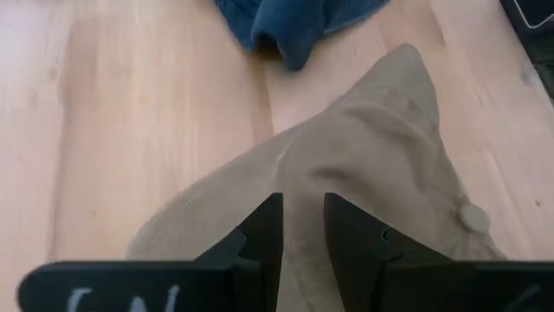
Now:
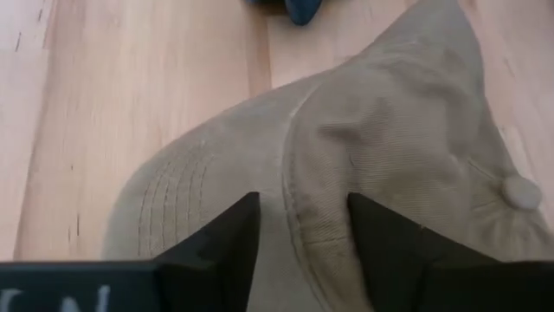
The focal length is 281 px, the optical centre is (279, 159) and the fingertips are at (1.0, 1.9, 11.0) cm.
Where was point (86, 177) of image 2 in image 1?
[107, 220]
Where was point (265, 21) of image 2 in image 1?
[262, 67]
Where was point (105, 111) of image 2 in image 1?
[120, 158]
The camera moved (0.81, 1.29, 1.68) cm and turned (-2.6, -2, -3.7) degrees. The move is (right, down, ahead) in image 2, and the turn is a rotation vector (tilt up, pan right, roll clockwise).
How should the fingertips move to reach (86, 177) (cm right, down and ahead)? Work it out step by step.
Match in image 1: (107, 220)
Lens distortion: small
Without the rotation = (107, 220) rotated by (2.6, 2, 3.7) degrees = (118, 195)
Disparity in x = 118 - 86 = 32 px
Pixels from centre = 118 - 279 = -161 px
Depth = (focal length * move right - pixels from centre * move ahead) / disparity = (281 * 0.81 - (-161) * 1.68) / 32 = (227.61 - (-270.48)) / 32 = 498.09 / 32 = 15.6 cm
Right of the camera: about -10.9 cm
Down from the camera: about 1.0 cm
From the fingertips = (right, down, depth) - fingertips = (-10.9, 1.0, 15.6) - (1.0, 1.9, 11.0) = (-11.9, -0.9, 4.6) cm
Between the fingers? no
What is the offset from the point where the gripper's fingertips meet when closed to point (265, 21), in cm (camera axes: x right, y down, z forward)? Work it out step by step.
Match in image 1: (262, 67)
Lens distortion: small
Without the rotation = (262, 67) rotated by (2.6, 2, 3.7) degrees = (278, 52)
Disparity in y = 52 - 21 = 31 px
Pixels from centre = 52 - 159 = -107 px
Depth = (focal length * move down - pixels from centre * move ahead) / disparity = (281 * 1.29 - (-107) * 1.68) / 31 = (362.49 - (-179.76)) / 31 = 542.25 / 31 = 17.5 cm
Right of the camera = (x - centre x) * depth / focal length = (265 - 279) * 17.5 / 281 = -0.9 cm
Down from the camera = (y - centre y) * depth / focal length = (21 - 159) * 17.5 / 281 = -8.6 cm
From the fingertips = (right, down, depth) - fingertips = (-0.9, -8.6, 17.5) - (1.0, 1.9, 11.0) = (-1.9, -10.5, 6.5) cm
Between the fingers? no
